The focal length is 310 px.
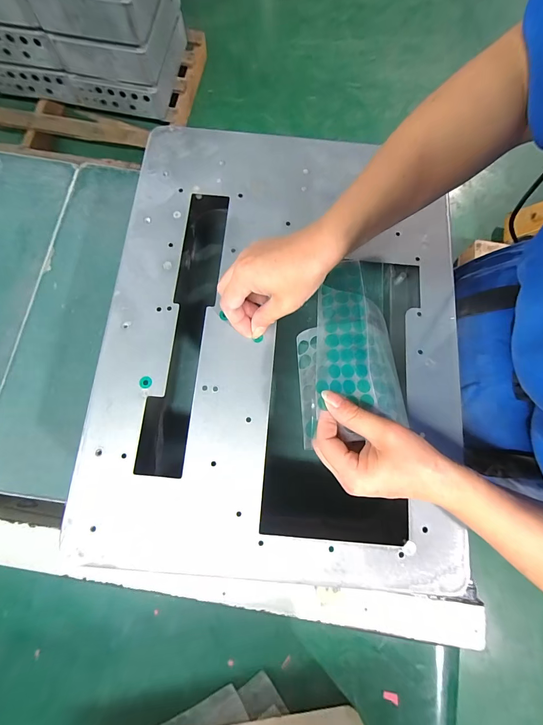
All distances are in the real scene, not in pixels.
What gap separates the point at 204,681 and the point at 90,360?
1.329 feet

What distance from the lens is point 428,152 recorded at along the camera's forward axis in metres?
0.23

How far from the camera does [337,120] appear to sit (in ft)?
4.63

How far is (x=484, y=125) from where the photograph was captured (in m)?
0.23

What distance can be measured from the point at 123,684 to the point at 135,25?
1.58 meters

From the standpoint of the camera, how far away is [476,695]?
1.06 metres

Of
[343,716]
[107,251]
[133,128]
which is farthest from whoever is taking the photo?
[133,128]

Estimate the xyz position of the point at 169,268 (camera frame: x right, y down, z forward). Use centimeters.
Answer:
(-10.5, -9.7, 32.3)

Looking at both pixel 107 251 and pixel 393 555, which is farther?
pixel 107 251

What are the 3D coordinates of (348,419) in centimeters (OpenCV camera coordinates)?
(5.8, 4.3, 23.8)

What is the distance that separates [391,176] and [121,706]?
58.3 centimetres

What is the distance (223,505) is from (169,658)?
0.22 metres

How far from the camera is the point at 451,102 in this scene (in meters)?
0.22

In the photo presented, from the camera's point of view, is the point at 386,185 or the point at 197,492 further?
the point at 197,492

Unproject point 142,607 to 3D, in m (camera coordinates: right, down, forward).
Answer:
(-0.148, 0.282, 0.369)

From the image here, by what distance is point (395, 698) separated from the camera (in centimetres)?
35.2

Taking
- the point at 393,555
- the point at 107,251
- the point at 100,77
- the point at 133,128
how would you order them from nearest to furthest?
the point at 393,555
the point at 107,251
the point at 100,77
the point at 133,128

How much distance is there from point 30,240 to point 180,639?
1.879 feet

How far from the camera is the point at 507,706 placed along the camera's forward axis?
3.419 feet

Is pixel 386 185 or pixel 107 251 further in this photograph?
pixel 107 251

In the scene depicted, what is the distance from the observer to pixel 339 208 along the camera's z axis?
0.805ft

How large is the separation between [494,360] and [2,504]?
2.023 feet

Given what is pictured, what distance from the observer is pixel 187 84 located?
1.33m
